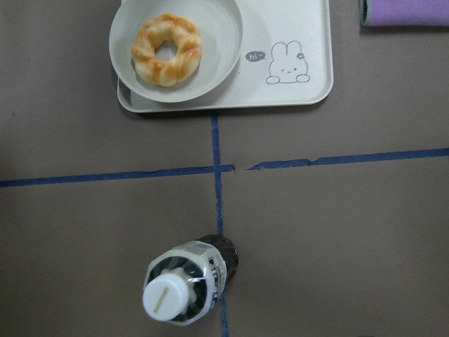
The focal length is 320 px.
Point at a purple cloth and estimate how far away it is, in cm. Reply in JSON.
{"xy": [377, 12], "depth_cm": 43.1}
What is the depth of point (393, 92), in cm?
43.4
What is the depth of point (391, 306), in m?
0.399
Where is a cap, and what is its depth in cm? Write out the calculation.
Pixel: (165, 294)
Endpoints: (145, 310), (186, 283)
Size in the image = √((186 - 145)² + (310 - 283)²) = 49 px
Physical size ≈ 3.4 cm
Distance = focal length · physical size / size in the image = 320 · 3.4 / 49 = 22.2 cm
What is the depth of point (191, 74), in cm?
46.8
